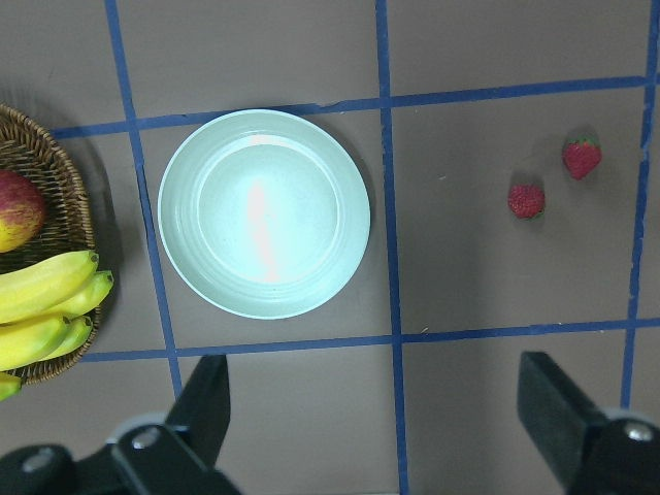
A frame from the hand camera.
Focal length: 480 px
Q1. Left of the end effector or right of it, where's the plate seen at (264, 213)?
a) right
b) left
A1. b) left

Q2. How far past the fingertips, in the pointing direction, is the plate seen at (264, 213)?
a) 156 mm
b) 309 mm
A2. b) 309 mm

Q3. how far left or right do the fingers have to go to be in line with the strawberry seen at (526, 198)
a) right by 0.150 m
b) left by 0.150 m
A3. a) right by 0.150 m

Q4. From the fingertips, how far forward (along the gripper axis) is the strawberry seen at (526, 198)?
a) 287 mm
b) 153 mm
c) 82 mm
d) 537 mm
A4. a) 287 mm

